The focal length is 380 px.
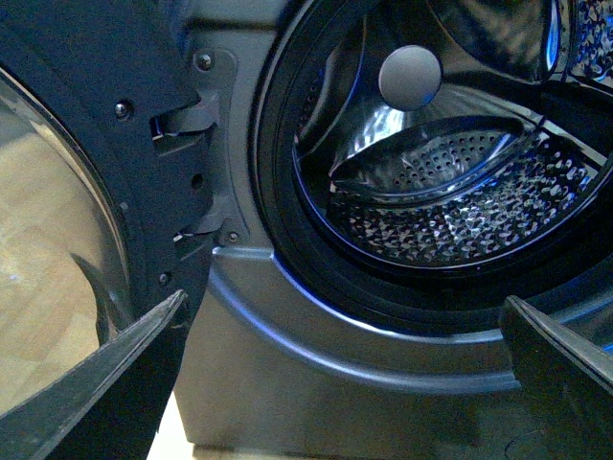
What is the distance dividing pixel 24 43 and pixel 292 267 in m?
0.27

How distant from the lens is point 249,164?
0.30 meters

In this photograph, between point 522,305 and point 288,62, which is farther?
point 288,62

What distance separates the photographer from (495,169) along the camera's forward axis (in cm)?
72.6

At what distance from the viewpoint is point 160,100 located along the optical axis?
0.738 feet

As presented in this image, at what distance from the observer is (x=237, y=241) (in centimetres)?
34.9

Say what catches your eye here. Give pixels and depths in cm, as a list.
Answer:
- washing machine (316, 382): 44.6 cm

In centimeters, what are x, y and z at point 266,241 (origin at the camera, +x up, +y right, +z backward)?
(-0.6, -3.6, -34.8)

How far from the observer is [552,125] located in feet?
2.17

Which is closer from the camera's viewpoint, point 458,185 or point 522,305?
point 522,305

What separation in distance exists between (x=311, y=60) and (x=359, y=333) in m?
0.27

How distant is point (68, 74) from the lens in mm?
175

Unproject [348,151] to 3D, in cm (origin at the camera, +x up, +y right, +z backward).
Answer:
(16.9, 8.5, -77.5)

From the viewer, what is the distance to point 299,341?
413mm

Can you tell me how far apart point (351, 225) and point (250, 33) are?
1.686 ft

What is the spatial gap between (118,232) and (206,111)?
10.3 cm

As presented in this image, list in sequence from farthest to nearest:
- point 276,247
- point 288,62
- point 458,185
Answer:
1. point 458,185
2. point 276,247
3. point 288,62

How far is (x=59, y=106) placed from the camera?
0.573 feet
